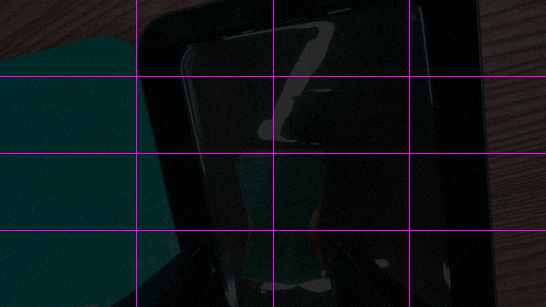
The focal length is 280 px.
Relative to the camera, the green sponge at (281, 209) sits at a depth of 18 cm.
